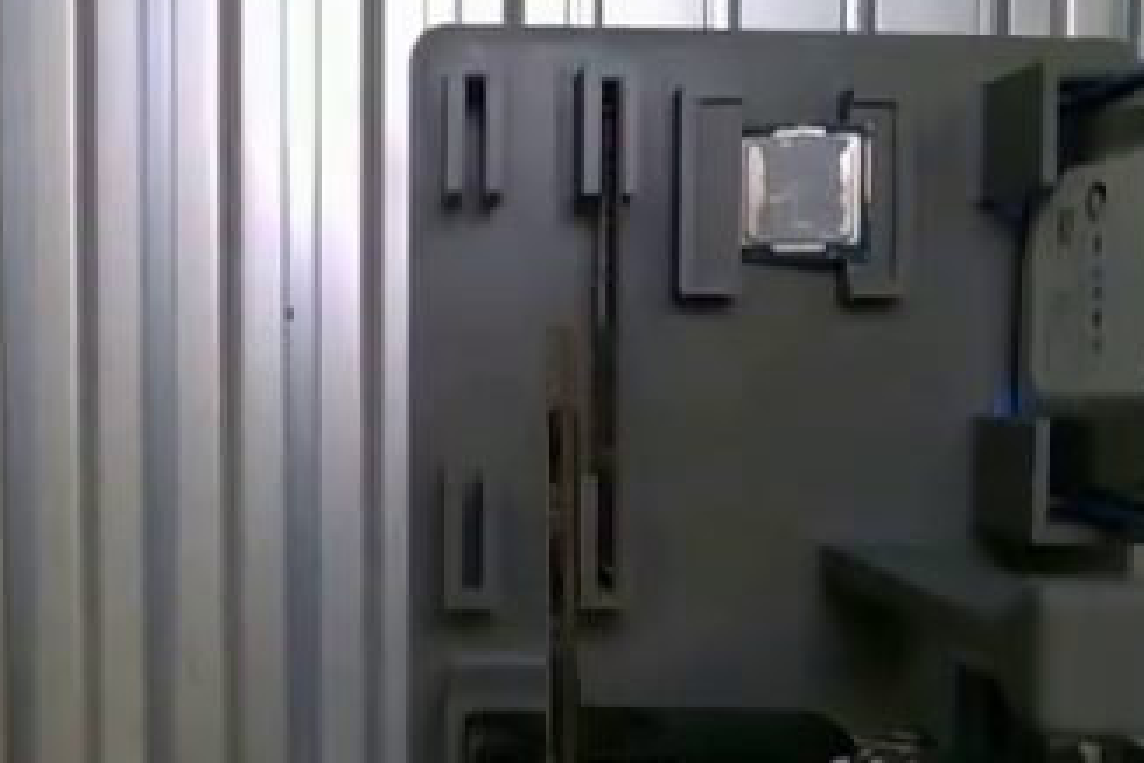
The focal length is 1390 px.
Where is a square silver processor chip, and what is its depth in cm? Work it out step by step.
Pixel: (799, 166)
Edge pixels: (804, 127), (804, 257)
Span in pixels = 257 - 127 = 130 px
Real span: about 3.5 cm
Depth = focal length * real span / span in pixels = 1390 * 3.5 / 130 = 37.4 cm
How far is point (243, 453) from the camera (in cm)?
38.9
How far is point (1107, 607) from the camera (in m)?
0.256
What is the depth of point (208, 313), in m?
0.387
